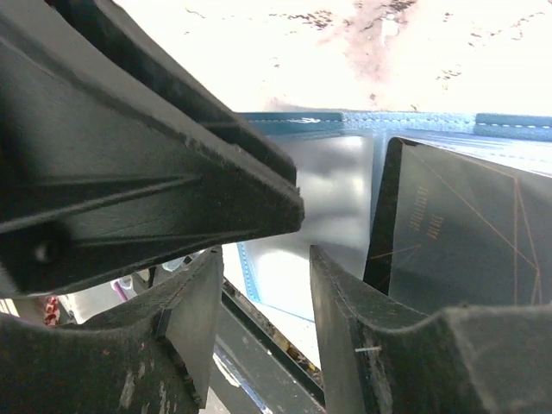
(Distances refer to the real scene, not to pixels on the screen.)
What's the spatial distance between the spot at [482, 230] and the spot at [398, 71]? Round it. Around 2 in, point to point.
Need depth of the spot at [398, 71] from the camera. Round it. Close to 4 in.
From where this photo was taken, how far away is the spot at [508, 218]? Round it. Looks like 4 in.
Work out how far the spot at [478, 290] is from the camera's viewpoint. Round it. I'd estimate 4 in.
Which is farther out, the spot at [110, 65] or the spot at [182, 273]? It would be the spot at [182, 273].
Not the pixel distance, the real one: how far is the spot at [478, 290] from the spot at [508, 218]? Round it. Somewhere around 1 in.
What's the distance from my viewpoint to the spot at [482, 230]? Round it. 4 in from the camera.
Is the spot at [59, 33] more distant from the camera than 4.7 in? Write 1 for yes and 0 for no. 0
